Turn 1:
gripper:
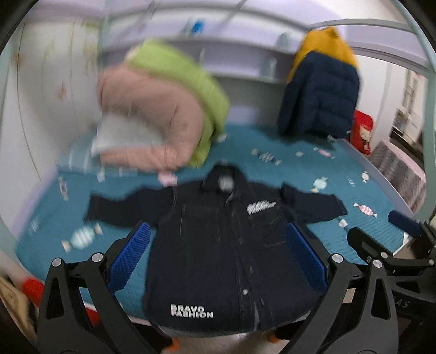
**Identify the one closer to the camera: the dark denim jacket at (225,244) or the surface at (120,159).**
the dark denim jacket at (225,244)

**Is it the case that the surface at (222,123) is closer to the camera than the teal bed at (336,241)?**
nope

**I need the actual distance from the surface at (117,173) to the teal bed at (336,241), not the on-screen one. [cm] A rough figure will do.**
approximately 96 centimeters

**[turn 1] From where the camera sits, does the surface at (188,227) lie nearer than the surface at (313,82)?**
yep

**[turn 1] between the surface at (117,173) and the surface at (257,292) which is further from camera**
the surface at (117,173)

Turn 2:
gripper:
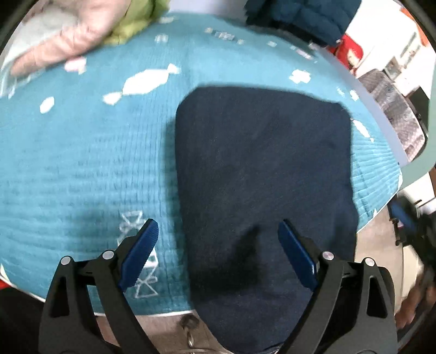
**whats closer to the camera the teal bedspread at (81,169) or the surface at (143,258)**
the surface at (143,258)

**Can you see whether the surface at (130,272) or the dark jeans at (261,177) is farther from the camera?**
the dark jeans at (261,177)

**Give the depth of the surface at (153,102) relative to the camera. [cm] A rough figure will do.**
approximately 24 centimeters

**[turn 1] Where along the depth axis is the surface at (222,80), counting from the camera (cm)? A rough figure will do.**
approximately 102 centimeters

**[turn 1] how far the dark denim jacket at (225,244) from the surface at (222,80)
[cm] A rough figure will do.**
approximately 104 centimeters

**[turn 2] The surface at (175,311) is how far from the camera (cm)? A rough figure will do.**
approximately 13 centimeters

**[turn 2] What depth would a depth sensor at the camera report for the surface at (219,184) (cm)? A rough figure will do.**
approximately 16 centimeters

